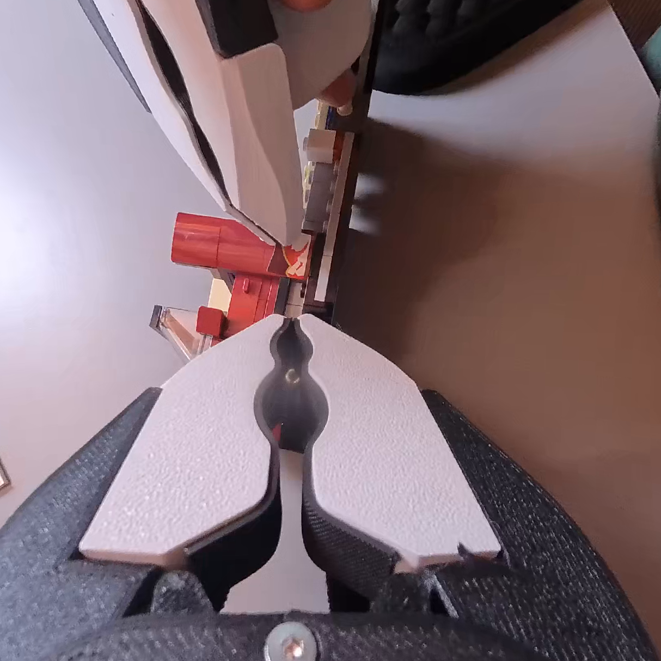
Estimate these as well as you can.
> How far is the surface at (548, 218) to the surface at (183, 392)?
Around 20.7 centimeters, point to point.
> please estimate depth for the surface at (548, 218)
23.1 centimeters or so.
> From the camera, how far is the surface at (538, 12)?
Estimated at 25.7 centimeters.
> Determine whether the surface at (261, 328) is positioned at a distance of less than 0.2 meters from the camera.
Yes.
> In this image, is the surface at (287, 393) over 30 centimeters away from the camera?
No.
